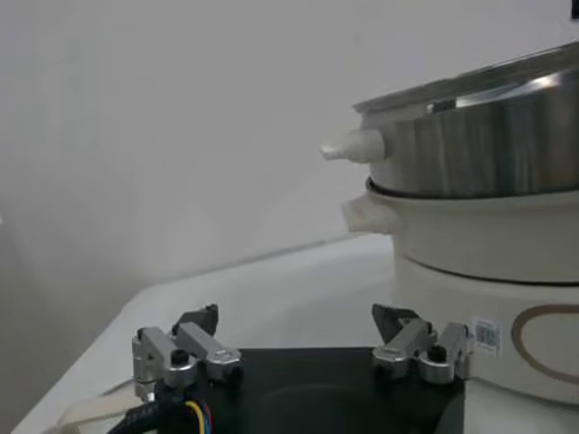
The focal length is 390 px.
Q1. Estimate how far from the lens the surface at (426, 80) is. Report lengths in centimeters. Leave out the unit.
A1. 64.9

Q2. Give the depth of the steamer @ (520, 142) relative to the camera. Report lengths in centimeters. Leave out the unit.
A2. 21.0

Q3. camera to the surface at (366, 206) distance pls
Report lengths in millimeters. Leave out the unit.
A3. 328

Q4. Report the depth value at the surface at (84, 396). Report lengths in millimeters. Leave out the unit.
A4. 412

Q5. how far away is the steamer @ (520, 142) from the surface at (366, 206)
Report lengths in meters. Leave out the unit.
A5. 0.135

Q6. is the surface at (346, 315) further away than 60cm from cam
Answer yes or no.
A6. no

